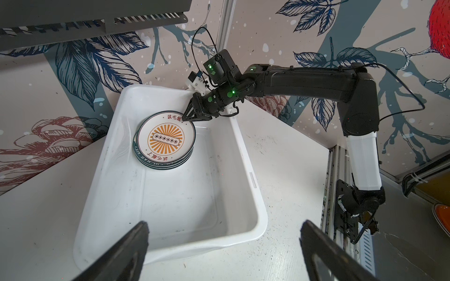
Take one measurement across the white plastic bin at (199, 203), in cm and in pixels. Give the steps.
Real span ≈ 31.6 cm
Edge pixels: (93, 179), (250, 162)
Apparent span = √((250 − 93)² + (179 − 162)²) = 158 px
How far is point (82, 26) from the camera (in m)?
0.233
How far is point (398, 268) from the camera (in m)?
0.462
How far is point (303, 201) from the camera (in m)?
0.532
